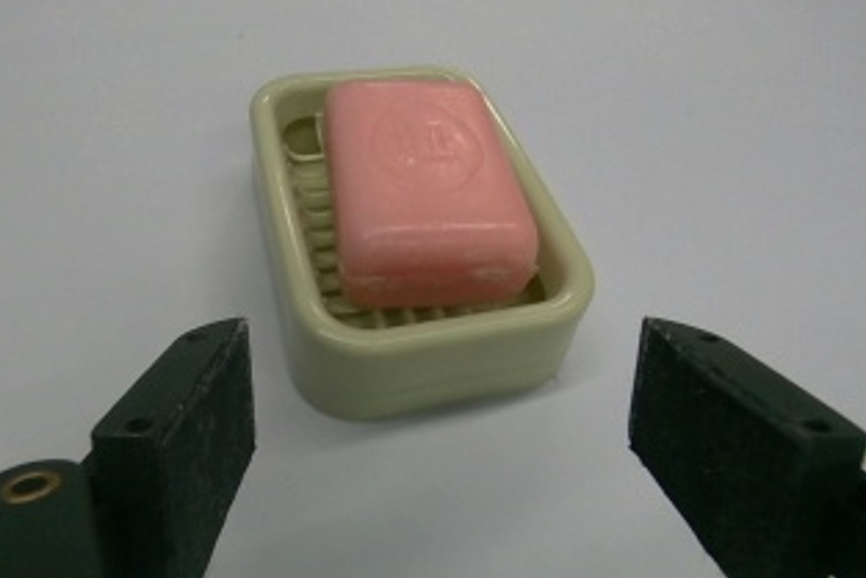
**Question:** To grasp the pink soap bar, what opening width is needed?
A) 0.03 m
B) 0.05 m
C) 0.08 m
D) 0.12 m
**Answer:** B)

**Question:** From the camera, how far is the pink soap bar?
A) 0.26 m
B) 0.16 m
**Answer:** B)

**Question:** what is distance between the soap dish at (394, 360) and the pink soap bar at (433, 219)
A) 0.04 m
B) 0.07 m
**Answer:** A)

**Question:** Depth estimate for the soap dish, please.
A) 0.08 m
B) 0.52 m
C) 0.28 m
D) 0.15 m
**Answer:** D)

